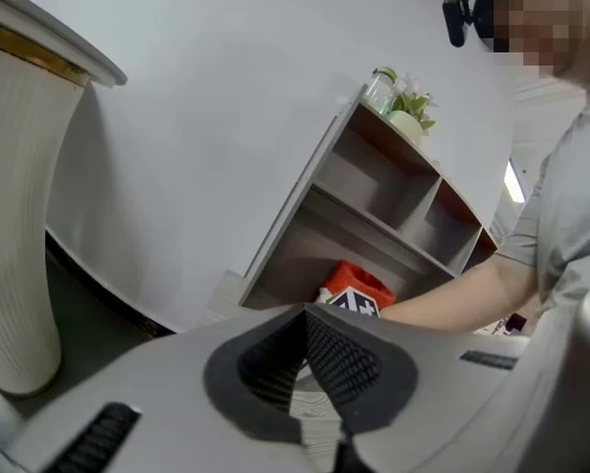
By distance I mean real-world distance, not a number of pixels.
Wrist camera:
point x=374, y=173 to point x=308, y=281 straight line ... 39 cm.
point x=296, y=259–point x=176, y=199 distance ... 39 cm.
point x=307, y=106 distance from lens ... 43 cm.
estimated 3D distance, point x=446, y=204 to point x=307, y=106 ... 57 cm.
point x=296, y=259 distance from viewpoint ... 53 cm.
